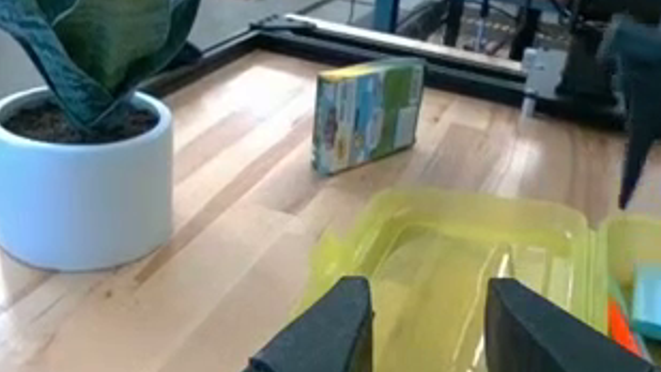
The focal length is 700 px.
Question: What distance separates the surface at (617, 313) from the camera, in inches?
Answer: Approximately 15.0 in

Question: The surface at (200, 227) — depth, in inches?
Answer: Approximately 16.7 in

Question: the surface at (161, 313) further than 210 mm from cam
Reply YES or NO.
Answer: YES

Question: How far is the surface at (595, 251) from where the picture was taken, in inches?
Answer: Approximately 16.9 in

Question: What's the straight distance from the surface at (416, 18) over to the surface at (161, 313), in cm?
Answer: Approximately 187.8 cm

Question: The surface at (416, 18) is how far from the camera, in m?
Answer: Approximately 2.105 m

